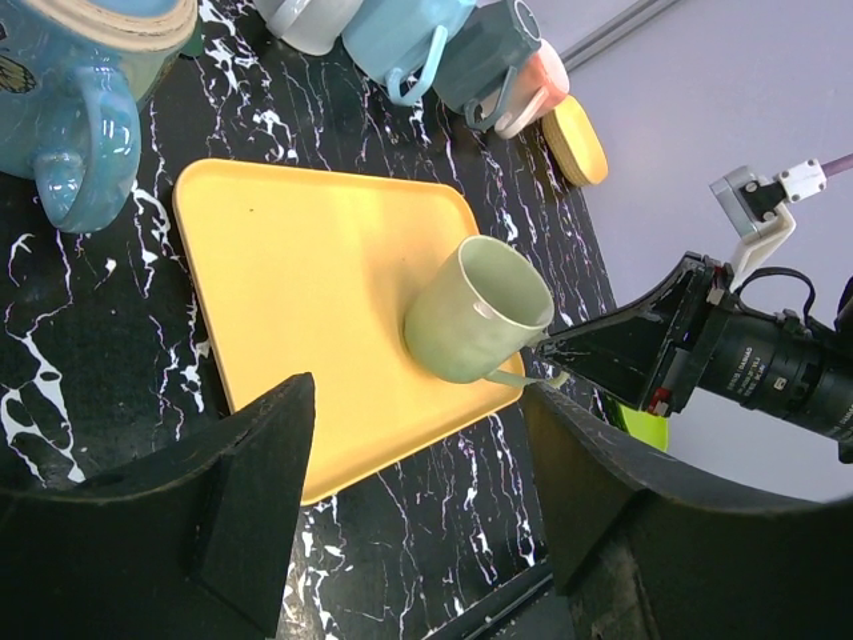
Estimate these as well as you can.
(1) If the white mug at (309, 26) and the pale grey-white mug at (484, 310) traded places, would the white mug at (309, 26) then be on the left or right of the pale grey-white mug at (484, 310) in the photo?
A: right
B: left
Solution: A
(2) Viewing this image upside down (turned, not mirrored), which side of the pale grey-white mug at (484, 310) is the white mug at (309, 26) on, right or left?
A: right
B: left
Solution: A
